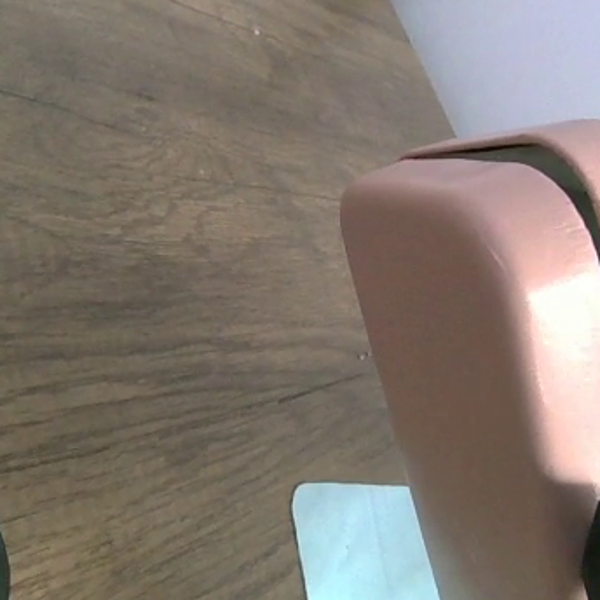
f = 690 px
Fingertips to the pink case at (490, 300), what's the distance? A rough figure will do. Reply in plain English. About 4 centimeters.
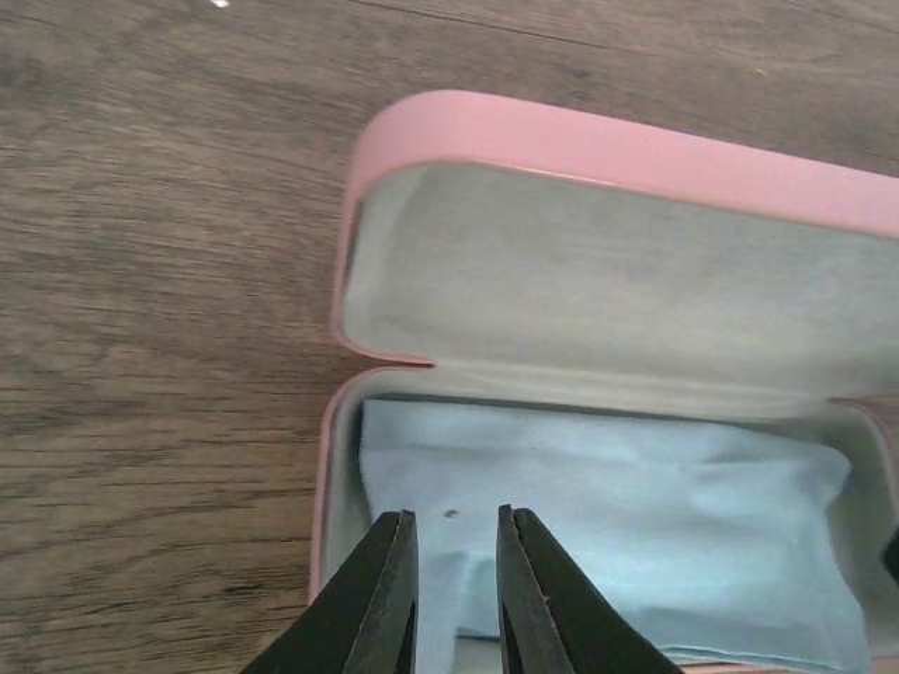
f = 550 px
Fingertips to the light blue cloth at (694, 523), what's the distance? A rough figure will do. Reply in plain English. About 8 centimeters.
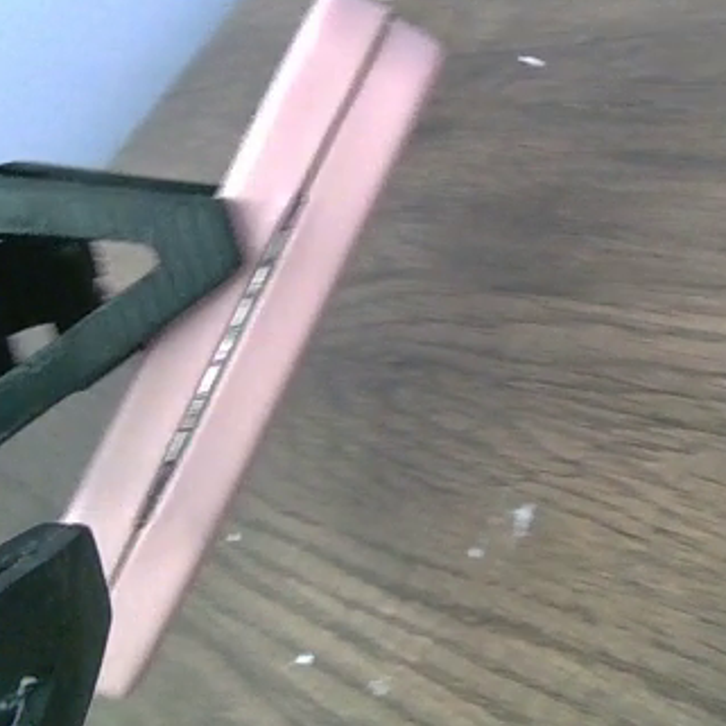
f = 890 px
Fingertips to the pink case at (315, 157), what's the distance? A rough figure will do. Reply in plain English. About 11 centimeters.
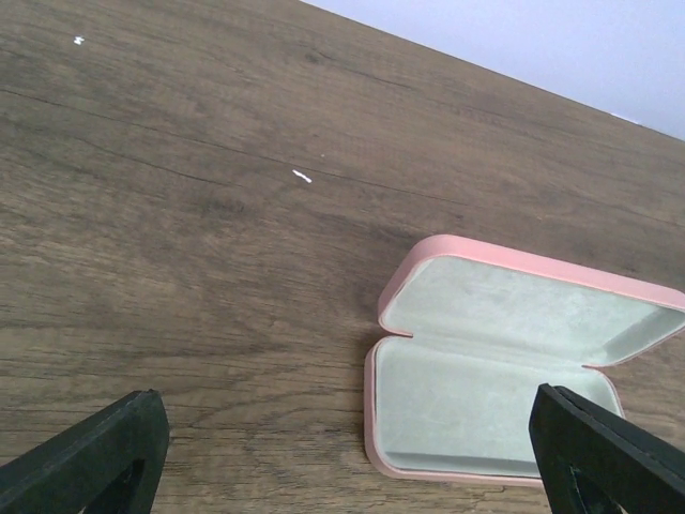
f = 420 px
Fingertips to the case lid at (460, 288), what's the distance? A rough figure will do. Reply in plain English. About 14 centimeters.
